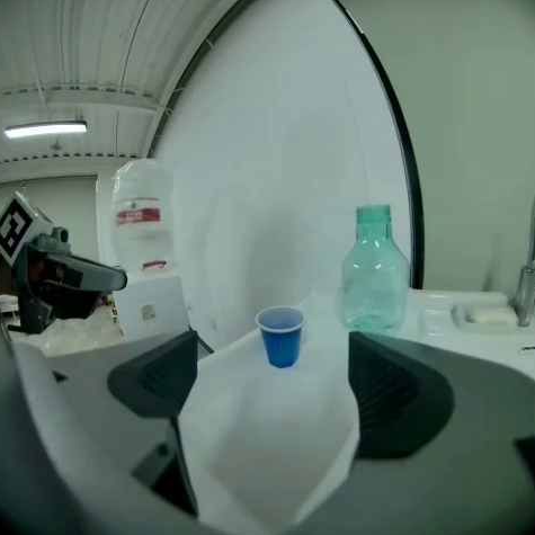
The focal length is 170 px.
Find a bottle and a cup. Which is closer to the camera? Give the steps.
Bottle: at (374, 273), depth ≈ 26.2 cm
Cup: at (282, 335), depth ≈ 21.0 cm
Comparison: 21.0 < 26.2
Answer: cup
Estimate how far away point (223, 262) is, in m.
0.90
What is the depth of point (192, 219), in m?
1.17
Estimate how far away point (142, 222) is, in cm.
59.2
